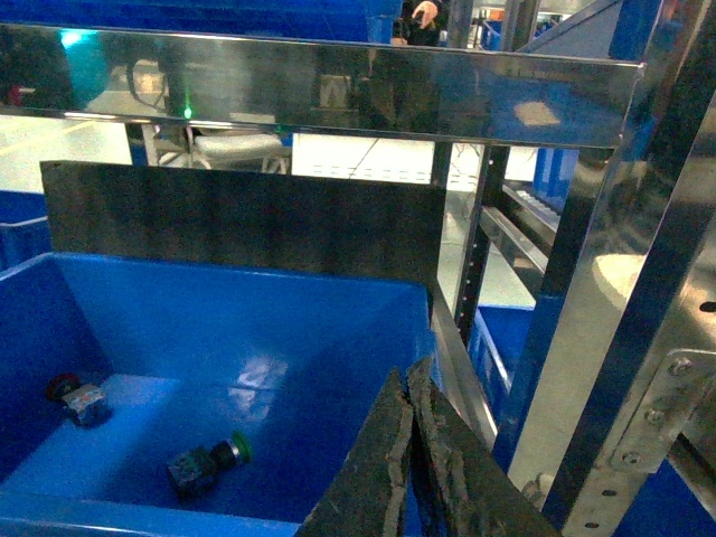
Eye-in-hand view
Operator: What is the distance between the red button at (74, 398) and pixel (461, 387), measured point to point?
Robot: 461 millimeters
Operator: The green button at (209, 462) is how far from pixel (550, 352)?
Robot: 341 millimeters
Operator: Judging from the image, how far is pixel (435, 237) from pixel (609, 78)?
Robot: 328 millimeters
